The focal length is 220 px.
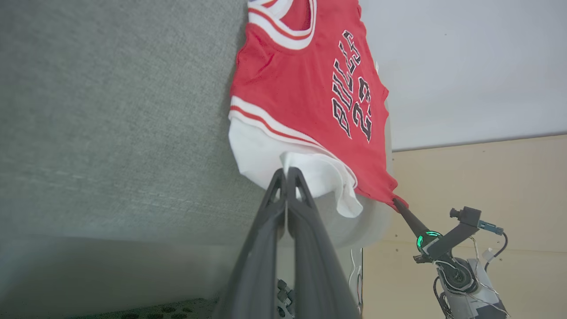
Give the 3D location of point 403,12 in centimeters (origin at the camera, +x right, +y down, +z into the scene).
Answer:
(34.1, -45.4, 59.6)

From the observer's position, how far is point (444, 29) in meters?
0.630

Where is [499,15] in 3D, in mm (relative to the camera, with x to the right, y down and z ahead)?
(617, -444, 569)

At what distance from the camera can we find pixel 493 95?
2.779ft

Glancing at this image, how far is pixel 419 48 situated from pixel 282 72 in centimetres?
76.0

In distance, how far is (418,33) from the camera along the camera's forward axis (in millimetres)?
653

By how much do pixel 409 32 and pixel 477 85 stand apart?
0.417 m

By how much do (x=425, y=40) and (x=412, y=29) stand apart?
0.069 m

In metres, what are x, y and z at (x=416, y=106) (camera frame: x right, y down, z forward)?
(0.598, -0.291, 0.964)

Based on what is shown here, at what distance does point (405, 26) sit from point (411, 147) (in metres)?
0.850

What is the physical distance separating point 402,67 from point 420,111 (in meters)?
0.318

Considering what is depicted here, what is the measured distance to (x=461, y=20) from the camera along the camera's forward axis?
597 millimetres

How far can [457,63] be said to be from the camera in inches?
28.98

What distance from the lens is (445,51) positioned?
0.698 metres

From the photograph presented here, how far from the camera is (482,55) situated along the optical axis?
69.2cm

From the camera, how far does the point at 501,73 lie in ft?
2.451

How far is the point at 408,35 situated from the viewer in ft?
2.165
